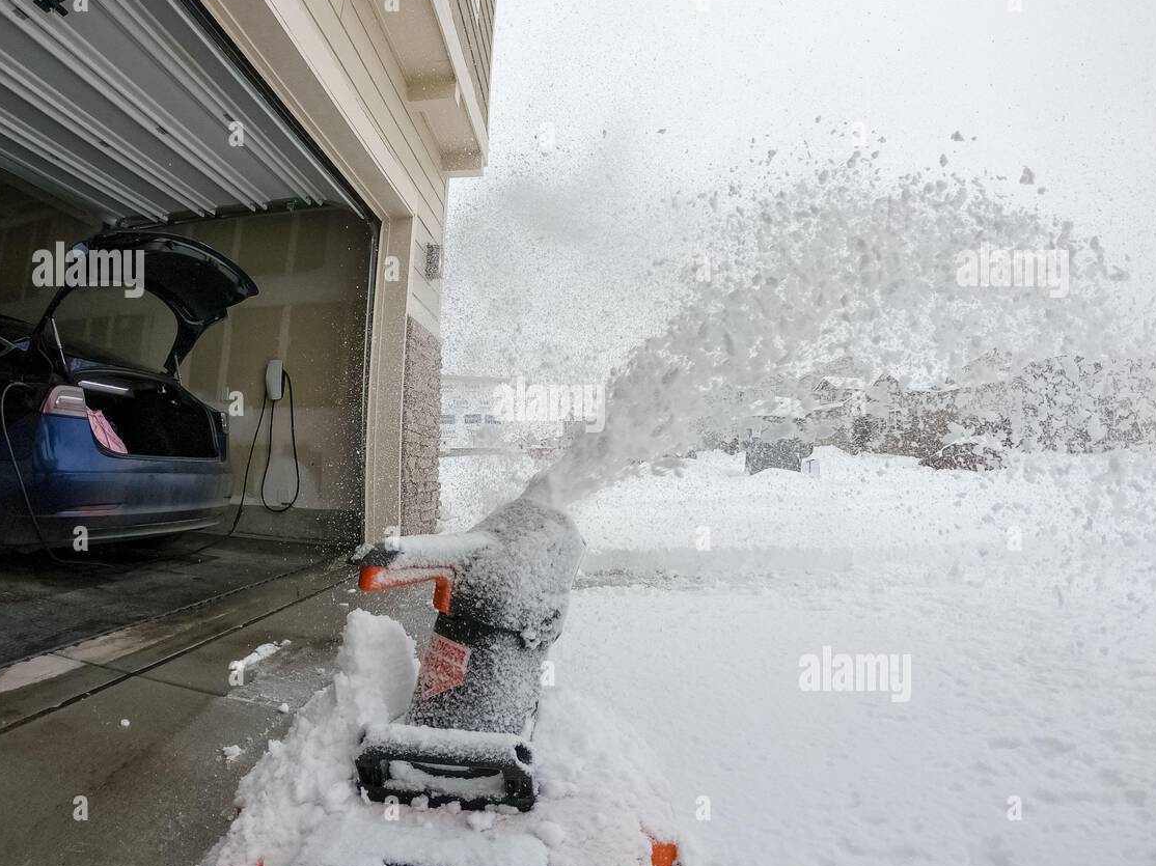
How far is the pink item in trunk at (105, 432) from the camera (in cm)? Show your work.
Edge pixels: (89, 410), (119, 455)
Real size ≈ 30.9 cm
Size in the image = √((119 − 89)² + (455 − 410)²) = 54 px
Focal length ≈ 530 px
Distance = focal length × real size / size in the image = 530 × 30.9 / 54 = 303.3 cm
